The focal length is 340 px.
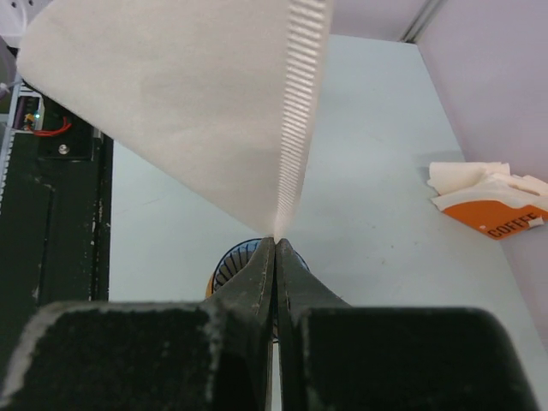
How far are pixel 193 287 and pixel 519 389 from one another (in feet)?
1.577

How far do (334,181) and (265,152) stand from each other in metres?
0.497

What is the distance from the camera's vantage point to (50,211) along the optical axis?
18.42 inches

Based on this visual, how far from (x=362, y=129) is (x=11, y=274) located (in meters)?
0.629

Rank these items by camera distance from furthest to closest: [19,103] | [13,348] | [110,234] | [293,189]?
[19,103], [110,234], [13,348], [293,189]

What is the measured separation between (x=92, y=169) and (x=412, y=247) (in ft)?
1.803

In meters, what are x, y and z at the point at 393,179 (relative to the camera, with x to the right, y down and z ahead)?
(0.227, -0.055, 0.655)

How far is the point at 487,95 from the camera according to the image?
0.684 meters

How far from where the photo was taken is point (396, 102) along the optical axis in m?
0.751

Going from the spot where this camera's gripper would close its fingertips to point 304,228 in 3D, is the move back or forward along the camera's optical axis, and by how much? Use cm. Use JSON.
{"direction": "forward", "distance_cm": 41.2}

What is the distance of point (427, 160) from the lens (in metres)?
0.700

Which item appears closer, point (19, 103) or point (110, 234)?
point (110, 234)

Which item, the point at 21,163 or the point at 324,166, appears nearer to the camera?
the point at 21,163

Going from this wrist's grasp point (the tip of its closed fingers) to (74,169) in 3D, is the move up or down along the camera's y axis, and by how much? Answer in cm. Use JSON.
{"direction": "up", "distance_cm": 7.5}

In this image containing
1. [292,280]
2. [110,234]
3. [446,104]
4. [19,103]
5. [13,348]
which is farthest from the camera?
[446,104]

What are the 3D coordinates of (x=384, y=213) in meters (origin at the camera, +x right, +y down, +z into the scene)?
(0.195, 0.011, 0.615)

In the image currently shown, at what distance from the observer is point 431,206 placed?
2.135 ft

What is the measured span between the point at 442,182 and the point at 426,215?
0.069 m

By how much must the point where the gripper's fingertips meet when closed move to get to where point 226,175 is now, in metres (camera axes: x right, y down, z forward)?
(-0.021, -0.030, -0.007)

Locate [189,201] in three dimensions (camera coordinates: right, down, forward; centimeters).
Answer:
(-13.9, -0.9, 53.0)

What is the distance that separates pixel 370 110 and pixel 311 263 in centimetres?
37.8

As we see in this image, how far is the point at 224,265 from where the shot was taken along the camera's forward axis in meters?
0.315

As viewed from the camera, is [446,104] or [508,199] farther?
[446,104]

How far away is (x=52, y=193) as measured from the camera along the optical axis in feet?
1.570

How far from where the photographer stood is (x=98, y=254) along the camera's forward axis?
0.466 meters

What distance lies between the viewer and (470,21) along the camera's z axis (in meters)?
0.717

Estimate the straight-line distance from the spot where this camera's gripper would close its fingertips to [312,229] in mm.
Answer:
419
